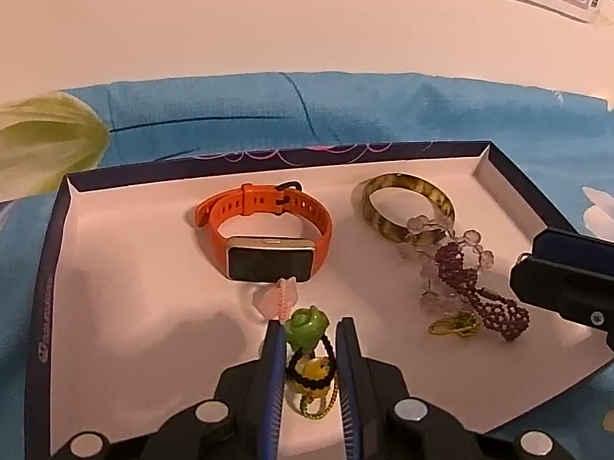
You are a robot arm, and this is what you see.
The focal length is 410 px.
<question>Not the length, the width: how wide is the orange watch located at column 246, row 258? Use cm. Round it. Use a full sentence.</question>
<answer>The width across the orange watch located at column 246, row 258 works out to 7 centimeters.</answer>
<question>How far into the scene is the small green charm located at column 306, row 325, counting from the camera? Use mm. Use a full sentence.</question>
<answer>From where the picture was taken, the small green charm located at column 306, row 325 is about 126 millimeters away.</answer>
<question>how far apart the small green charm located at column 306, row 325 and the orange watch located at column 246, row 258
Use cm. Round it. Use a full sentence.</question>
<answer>The real-world distance between the small green charm located at column 306, row 325 and the orange watch located at column 246, row 258 is approximately 8 centimeters.</answer>
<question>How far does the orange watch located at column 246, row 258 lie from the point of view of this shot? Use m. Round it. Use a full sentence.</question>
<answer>The orange watch located at column 246, row 258 sits 0.20 meters from the camera.</answer>
